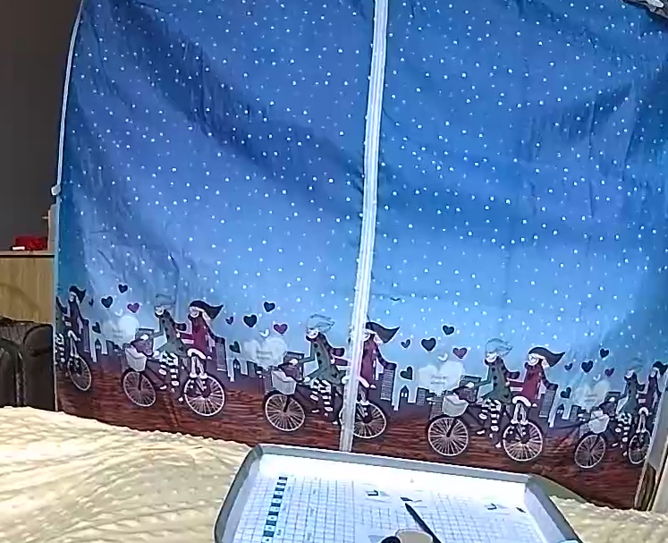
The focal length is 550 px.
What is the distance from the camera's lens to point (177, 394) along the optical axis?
1240 millimetres

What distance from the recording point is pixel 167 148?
4.108 feet

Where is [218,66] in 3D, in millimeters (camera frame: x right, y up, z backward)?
(-257, 501, -1231)

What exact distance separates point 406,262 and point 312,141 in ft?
1.092

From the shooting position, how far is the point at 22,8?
8.405 feet

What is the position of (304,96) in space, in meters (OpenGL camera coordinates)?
(-0.060, 0.401, -1.201)

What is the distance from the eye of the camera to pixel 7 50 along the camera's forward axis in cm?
249.9

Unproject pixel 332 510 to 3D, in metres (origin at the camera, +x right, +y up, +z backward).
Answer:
(-0.001, -0.250, -0.542)

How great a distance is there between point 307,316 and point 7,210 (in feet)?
7.579

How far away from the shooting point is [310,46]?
120.7cm

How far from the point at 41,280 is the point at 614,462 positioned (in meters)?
1.646

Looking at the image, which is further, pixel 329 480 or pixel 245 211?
pixel 245 211

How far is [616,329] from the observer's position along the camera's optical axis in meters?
1.138

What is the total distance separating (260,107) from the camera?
121.4cm

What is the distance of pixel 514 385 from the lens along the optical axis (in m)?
1.140

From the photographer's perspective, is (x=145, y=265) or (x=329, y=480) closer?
(x=329, y=480)

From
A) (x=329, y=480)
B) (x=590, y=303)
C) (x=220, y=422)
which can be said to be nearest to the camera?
(x=329, y=480)

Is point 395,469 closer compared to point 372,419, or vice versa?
point 395,469

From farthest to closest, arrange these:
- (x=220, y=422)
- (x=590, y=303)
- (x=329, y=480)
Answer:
(x=220, y=422) → (x=590, y=303) → (x=329, y=480)

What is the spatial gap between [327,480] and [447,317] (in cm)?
61.2

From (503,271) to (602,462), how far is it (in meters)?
0.532

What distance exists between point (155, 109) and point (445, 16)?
0.707 m

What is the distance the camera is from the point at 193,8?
4.101 ft
